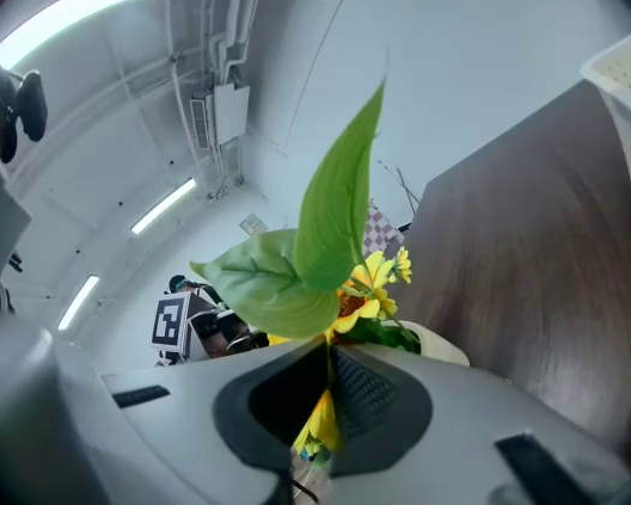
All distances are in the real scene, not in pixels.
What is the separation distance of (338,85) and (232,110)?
1447 mm

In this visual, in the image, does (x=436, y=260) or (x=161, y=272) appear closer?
(x=436, y=260)

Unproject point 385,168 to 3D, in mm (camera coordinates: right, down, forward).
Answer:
(761, -921, 1776)

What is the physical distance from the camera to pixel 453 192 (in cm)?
37.3

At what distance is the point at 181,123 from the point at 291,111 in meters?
1.657

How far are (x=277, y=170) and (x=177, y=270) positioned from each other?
2.867m

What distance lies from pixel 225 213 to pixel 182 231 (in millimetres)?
1027

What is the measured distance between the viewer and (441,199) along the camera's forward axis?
405 millimetres

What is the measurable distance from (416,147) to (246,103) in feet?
7.344

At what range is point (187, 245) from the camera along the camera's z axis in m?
3.422

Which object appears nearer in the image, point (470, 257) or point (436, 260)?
point (470, 257)

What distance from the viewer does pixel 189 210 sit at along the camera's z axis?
3401 millimetres

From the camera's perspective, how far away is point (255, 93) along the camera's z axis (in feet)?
6.439

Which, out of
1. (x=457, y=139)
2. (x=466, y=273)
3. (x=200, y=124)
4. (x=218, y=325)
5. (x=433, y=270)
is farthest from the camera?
(x=200, y=124)

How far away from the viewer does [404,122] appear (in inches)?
50.27

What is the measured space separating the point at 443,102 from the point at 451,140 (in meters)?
0.329

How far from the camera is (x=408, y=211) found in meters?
2.013

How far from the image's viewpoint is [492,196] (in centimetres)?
23.7

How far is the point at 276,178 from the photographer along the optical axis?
10.636 feet

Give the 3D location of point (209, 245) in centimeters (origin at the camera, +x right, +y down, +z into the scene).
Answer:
(-227.4, -14.1, 360.1)

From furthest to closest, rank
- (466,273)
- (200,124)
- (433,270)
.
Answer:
1. (200,124)
2. (433,270)
3. (466,273)

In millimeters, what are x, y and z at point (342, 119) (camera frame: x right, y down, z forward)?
(270, -1417, 1636)
